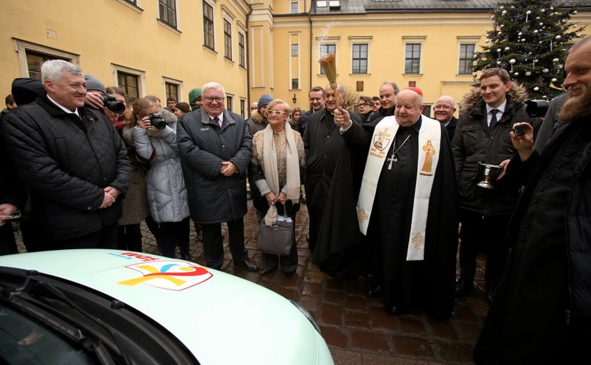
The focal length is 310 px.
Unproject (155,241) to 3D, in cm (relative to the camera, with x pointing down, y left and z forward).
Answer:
(87, 206, 456)

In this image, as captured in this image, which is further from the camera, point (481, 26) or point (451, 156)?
point (481, 26)

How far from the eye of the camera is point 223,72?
15062mm

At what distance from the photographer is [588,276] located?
1405mm

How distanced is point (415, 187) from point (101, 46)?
25.7 feet

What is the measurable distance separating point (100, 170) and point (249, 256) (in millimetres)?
2076

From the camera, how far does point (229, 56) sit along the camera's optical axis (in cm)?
1609

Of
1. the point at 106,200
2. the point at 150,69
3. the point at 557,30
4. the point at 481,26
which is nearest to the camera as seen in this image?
the point at 106,200

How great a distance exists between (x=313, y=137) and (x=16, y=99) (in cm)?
268

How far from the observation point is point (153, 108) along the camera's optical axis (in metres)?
3.15

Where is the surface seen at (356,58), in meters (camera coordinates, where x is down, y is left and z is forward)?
(-8.64, -4.23, 21.56)

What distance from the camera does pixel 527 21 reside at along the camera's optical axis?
7086mm

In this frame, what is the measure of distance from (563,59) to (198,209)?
8339 millimetres

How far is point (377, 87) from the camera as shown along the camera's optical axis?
21656 millimetres

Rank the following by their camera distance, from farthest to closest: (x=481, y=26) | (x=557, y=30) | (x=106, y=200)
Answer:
1. (x=481, y=26)
2. (x=557, y=30)
3. (x=106, y=200)

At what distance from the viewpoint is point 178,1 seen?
1062 centimetres

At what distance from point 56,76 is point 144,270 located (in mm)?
1651

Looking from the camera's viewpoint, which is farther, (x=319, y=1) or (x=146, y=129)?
(x=319, y=1)

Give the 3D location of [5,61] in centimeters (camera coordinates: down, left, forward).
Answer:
(-199, 479, 513)

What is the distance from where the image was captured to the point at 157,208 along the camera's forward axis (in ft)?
10.7

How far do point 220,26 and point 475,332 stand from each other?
1554cm

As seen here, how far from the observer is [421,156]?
2.66m

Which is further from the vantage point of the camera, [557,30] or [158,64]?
[158,64]
